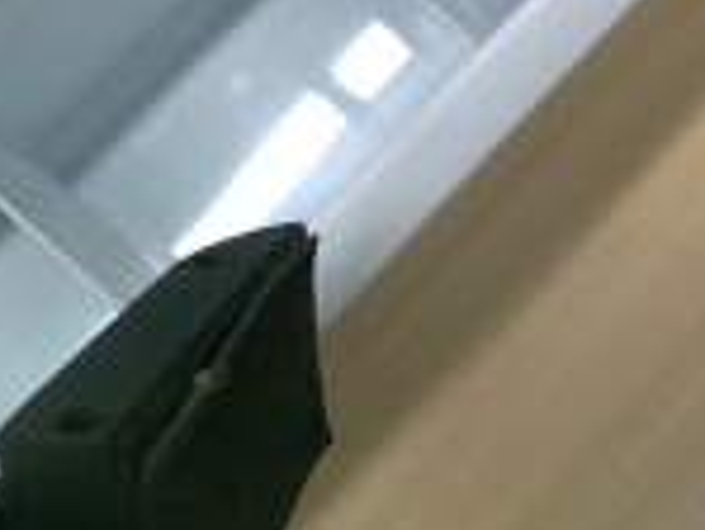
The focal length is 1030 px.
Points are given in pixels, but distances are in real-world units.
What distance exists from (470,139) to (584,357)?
8.9 cm

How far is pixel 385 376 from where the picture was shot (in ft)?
0.644

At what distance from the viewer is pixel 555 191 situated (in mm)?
197

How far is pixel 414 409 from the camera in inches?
7.70

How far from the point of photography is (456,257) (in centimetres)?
19.7

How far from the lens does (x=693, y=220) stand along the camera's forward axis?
0.640 ft

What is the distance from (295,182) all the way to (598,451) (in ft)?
0.251

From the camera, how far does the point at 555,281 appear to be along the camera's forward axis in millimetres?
196

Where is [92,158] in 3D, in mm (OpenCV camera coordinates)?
(-45, -20, 201)

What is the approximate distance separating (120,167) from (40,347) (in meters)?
0.034

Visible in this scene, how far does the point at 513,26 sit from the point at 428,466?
0.101m

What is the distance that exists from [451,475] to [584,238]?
2.02 inches

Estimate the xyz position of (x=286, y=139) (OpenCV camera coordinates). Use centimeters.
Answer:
(-1.1, -2.4, 19.9)

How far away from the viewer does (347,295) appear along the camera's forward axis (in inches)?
4.64

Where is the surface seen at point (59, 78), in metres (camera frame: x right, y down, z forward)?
(-0.047, -0.031, 0.184)

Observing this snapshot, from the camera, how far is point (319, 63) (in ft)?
0.656

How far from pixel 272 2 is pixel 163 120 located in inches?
1.18

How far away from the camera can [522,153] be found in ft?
0.649
